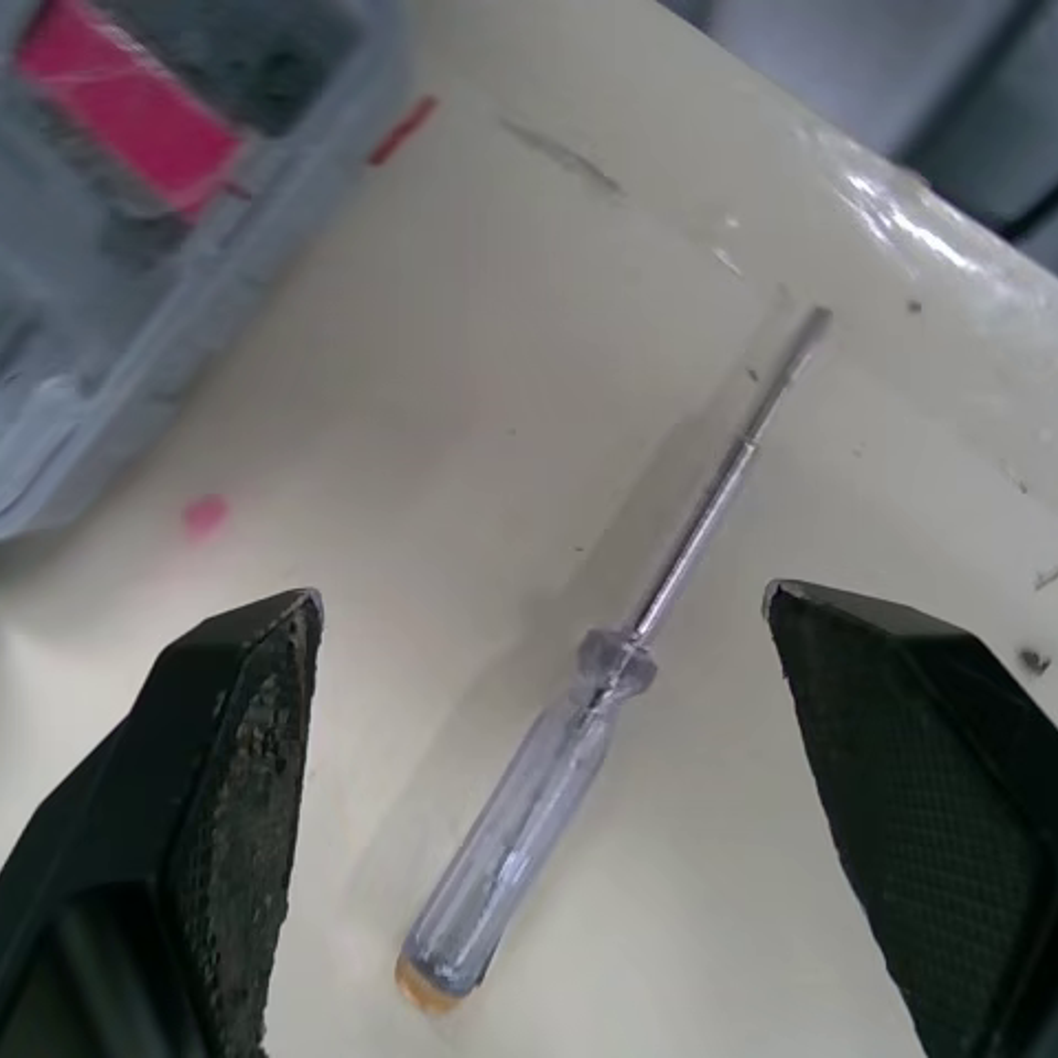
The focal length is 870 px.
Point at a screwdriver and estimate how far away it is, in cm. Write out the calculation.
Location: (450, 946)
Edge pixels: (418, 1004), (813, 308)
Size in pixels = √((813 - 418)² + (1004 - 308)²) = 800 px
Physical size ≈ 14.0 cm
Depth = focal length × physical size / size in pixels = 870 × 14.0 / 800 = 15.2 cm
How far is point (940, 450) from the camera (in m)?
0.145
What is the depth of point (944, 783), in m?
0.068
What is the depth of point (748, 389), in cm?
14.9
